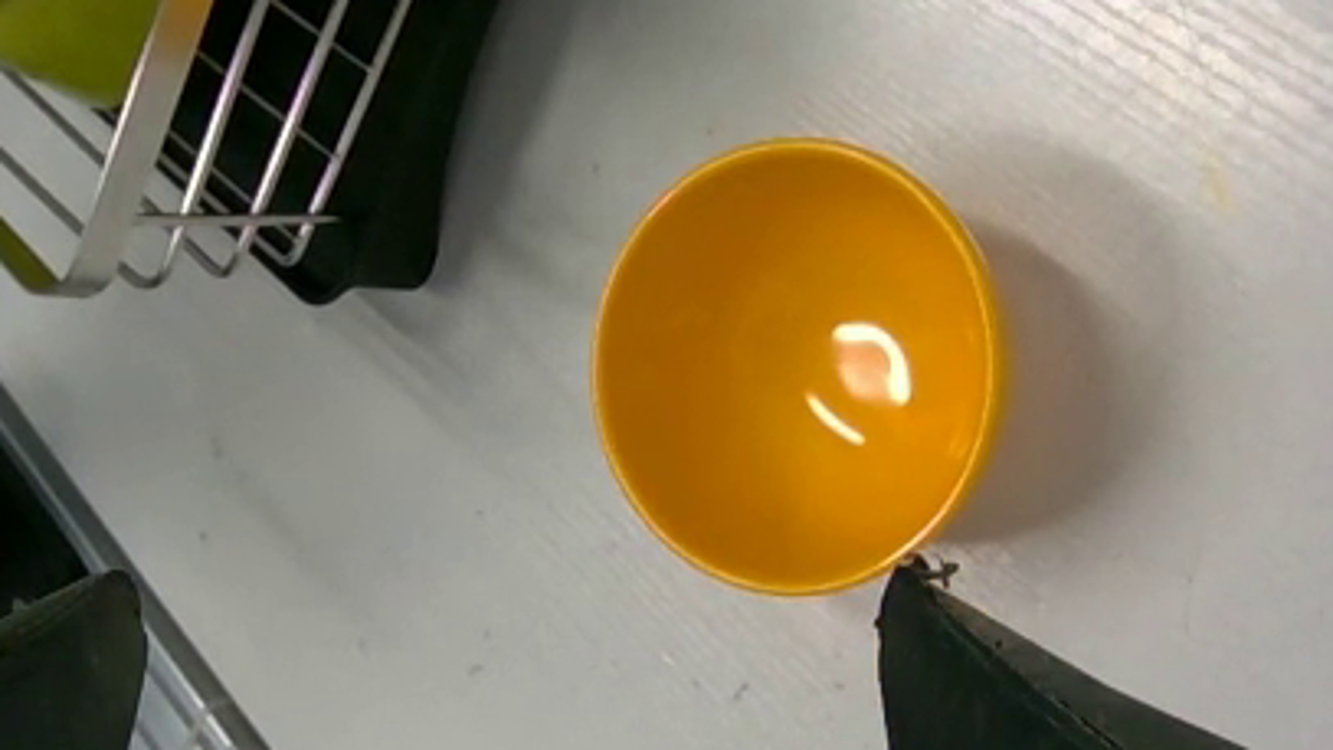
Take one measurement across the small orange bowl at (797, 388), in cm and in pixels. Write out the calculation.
Real span: about 10.9 cm
Edge pixels: (799, 142), (799, 591)
Span in pixels = 591 - 142 = 449 px
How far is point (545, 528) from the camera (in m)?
0.44
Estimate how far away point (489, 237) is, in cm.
44.5
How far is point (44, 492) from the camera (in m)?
0.62
